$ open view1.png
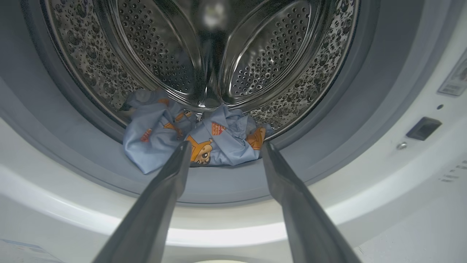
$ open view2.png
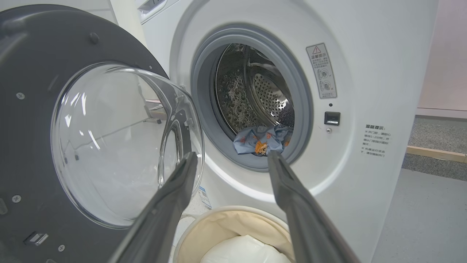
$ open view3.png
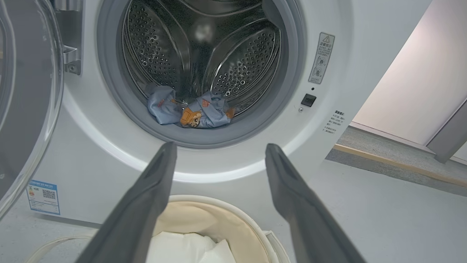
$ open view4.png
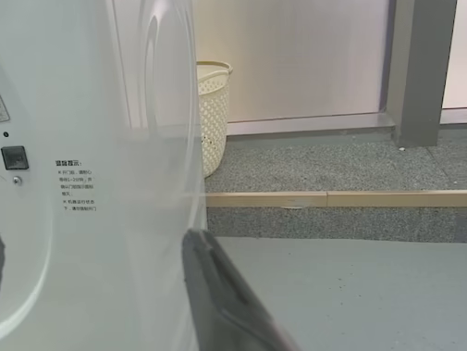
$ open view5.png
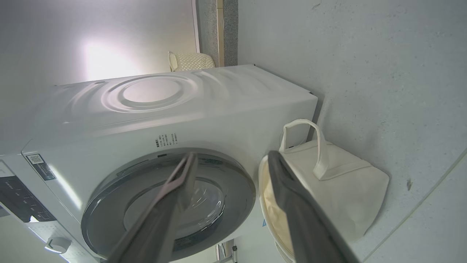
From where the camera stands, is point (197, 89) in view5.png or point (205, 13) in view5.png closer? Point (197, 89) in view5.png is closest.
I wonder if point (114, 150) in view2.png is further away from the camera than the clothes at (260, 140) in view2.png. no
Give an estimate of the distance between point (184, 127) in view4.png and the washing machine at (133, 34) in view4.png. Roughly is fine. ~9 in
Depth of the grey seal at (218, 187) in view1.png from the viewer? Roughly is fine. Maybe 9 in.
